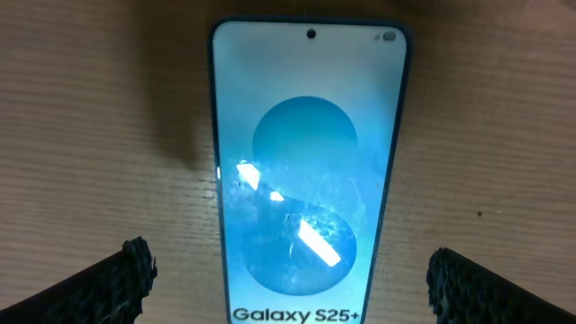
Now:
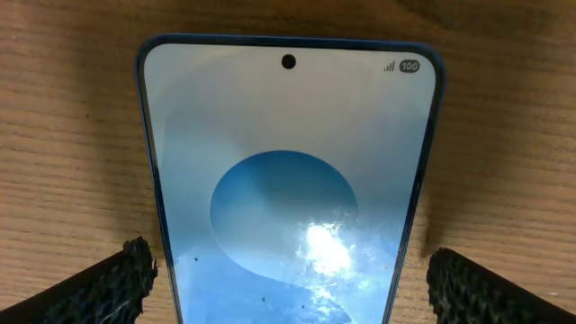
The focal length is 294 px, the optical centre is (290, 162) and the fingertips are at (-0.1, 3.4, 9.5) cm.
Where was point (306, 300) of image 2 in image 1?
[320, 216]
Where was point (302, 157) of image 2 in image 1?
[320, 101]
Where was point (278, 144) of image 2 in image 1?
[302, 91]
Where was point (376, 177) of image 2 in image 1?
[369, 116]
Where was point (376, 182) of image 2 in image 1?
[369, 119]
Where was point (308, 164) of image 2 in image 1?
[322, 107]
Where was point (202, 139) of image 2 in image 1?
[249, 91]
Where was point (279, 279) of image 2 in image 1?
[300, 199]
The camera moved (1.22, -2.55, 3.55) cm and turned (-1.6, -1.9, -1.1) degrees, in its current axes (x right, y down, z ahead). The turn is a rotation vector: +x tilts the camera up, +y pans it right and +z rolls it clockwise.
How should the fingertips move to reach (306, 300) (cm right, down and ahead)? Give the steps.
In image 1: (320, 216)
Lens distortion: small
Corrected for the turn = (320, 216) rotated by (1.6, 1.9, 1.1) degrees = (329, 208)
Shift in y = 208 - 300 = -92 px
Pixels from centre = 208 - 162 = 46 px
Depth = (focal length · move down - pixels from centre · move ahead) / shift = (294 · (-2.55) - 46 · 3.55) / (-92) = (-749.7 - 163.3) / (-92) = -913 / (-92) = 9.9 cm
Right of the camera = (x - centre x) · depth / focal length = (306 - 290) · 9.9 / 294 = 0.5 cm
Down from the camera = (y - centre y) · depth / focal length = (300 - 162) · 9.9 / 294 = 4.6 cm
From the fingertips = (right, down, depth) - fingertips = (0.5, 4.6, 9.9) - (-0.1, 3.4, 9.5) = (0.6, 1.2, 0.4) cm
Would closing now pinch that exact spot? maybe
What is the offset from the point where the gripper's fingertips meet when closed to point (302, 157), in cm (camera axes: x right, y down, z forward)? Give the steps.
In image 1: (320, 101)
Lens distortion: small
Corrected for the turn = (320, 101) rotated by (1.6, 1.9, 1.1) degrees = (331, 93)
Shift in y = 93 - 157 = -64 px
Pixels from centre = 93 - 162 = -69 px
Depth = (focal length · move down - pixels from centre · move ahead) / shift = (294 · (-2.55) - (-69) · 3.55) / (-64) = (-749.7 - (-244.95)) / (-64) = -504.75 / (-64) = 7.9 cm
Right of the camera = (x - centre x) · depth / focal length = (302 - 290) · 7.9 / 294 = 0.3 cm
Down from the camera = (y - centre y) · depth / focal length = (157 - 162) · 7.9 / 294 = -0.1 cm
From the fingertips = (right, down, depth) - fingertips = (0.3, -0.1, 7.9) - (-0.1, 3.4, 9.5) = (0.4, -3.5, -1.6) cm
Would closing now pinch that exact spot? no
